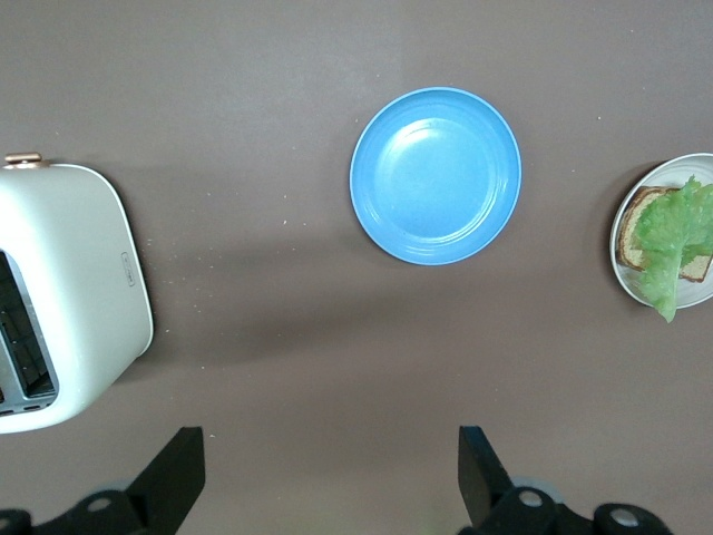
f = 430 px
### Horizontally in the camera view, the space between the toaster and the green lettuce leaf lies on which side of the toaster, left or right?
right

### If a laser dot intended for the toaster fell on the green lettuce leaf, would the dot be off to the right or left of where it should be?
right

